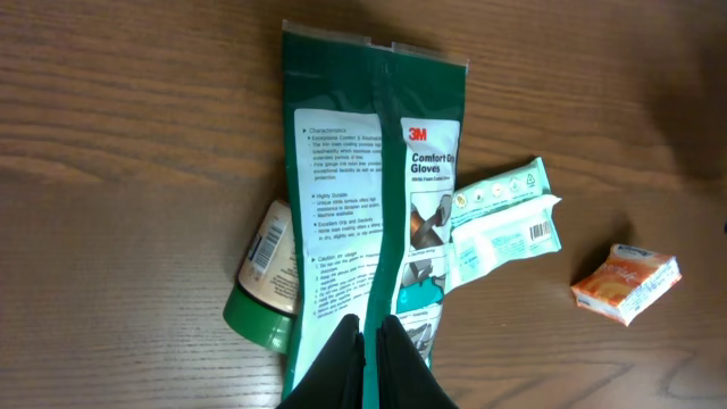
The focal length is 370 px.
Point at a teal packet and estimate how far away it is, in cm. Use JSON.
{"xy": [503, 226], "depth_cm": 30.4}
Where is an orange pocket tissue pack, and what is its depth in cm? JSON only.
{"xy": [637, 274], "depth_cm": 31.6}
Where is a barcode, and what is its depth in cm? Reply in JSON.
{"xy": [266, 250], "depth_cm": 22.2}
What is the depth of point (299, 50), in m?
0.193
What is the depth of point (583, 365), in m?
0.363
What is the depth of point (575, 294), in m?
0.352
